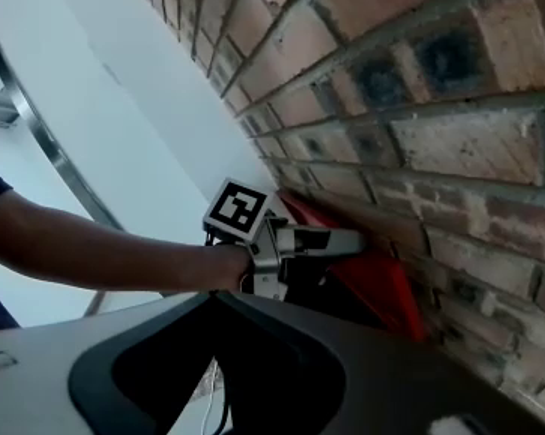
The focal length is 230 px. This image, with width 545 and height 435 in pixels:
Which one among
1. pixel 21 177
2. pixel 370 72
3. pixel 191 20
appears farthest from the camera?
pixel 21 177

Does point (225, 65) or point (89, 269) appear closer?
point (89, 269)

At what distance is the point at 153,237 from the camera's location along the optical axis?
726mm

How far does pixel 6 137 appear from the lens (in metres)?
2.048

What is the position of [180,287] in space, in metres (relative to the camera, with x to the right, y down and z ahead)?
(-0.101, 0.083, 0.245)

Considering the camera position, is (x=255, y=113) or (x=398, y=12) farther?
(x=255, y=113)

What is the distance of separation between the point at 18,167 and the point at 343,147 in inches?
179.42

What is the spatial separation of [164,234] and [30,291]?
2567 millimetres

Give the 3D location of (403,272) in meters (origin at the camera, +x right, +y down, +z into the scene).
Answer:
(0.191, 0.082, 0.327)

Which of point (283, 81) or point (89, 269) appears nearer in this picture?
point (89, 269)

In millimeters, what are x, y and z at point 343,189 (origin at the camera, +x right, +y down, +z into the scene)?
(104, -39, 338)

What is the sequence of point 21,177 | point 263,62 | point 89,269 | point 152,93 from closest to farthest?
point 89,269
point 263,62
point 152,93
point 21,177

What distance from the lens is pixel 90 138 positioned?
0.551 meters

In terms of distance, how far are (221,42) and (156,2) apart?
0.274 m

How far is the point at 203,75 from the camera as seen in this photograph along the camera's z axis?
47.2 centimetres

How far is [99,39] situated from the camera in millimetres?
351

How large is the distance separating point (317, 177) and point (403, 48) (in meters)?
0.264

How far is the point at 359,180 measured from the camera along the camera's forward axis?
0.937 ft

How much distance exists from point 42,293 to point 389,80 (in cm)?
333.7

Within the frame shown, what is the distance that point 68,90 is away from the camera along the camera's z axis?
470 mm

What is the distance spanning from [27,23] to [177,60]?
66.2 cm

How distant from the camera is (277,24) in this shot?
0.185 meters

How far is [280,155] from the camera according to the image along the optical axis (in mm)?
452
